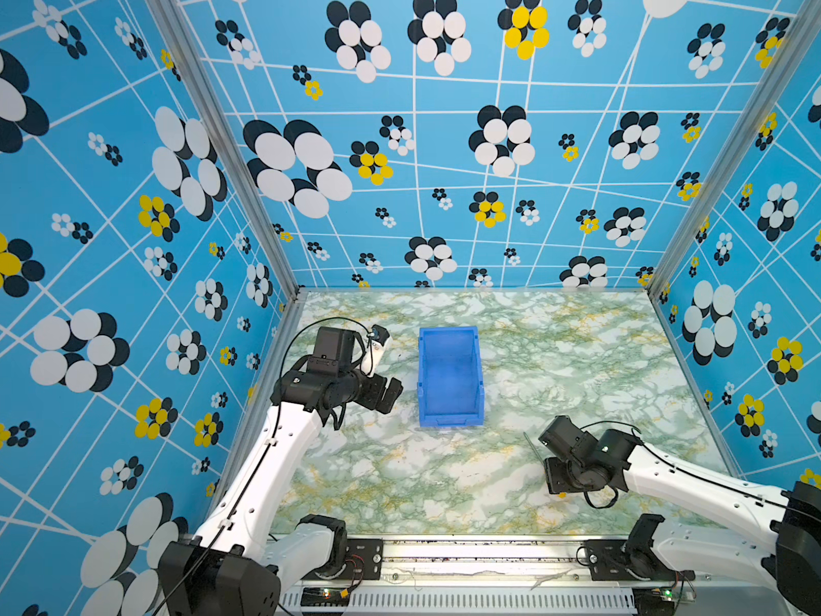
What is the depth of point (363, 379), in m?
0.674
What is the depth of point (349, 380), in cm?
63.8
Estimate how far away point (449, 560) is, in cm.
76.4
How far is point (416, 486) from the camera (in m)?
0.845
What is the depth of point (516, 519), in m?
0.799
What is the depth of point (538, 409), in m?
0.959
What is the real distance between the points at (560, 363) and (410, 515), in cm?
54.8
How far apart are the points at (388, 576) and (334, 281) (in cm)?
85.4
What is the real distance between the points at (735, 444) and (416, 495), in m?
0.777
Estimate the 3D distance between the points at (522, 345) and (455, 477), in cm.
41.6
